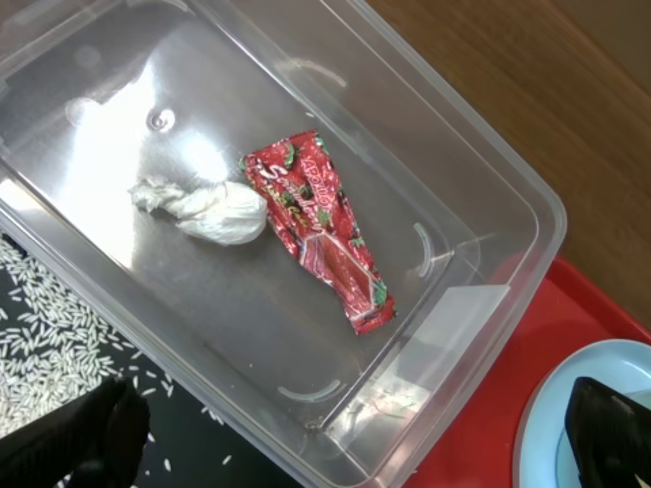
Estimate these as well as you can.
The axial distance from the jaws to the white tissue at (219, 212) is 15.7 cm.
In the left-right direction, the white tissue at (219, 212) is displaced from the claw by 7.7 cm left.
